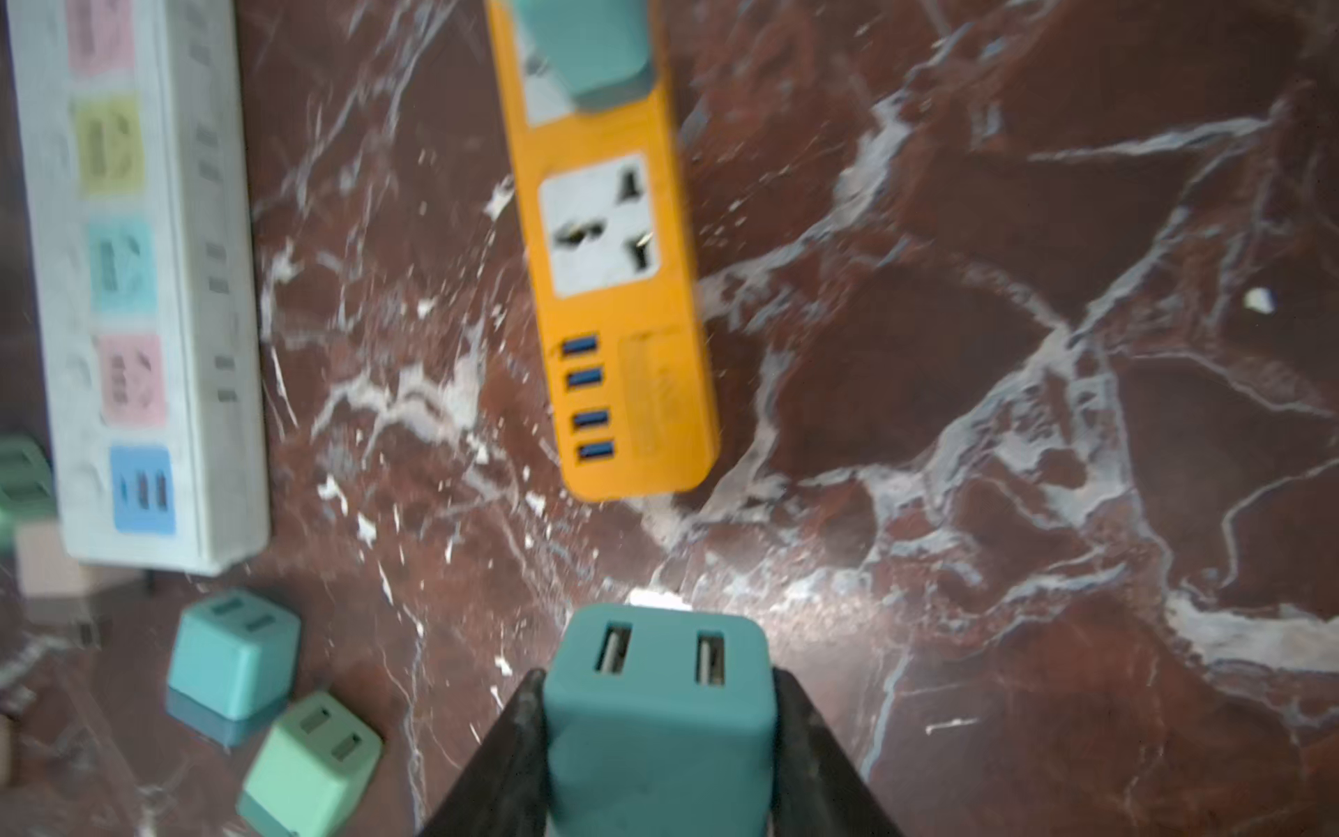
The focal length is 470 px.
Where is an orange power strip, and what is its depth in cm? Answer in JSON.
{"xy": [630, 391], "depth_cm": 14.6}
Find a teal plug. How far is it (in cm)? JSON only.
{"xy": [656, 717], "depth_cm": 7.8}
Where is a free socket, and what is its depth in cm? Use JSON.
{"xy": [602, 225], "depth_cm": 14.5}
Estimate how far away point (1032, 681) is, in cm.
15.6
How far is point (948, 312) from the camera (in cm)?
15.3
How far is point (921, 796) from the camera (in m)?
0.166
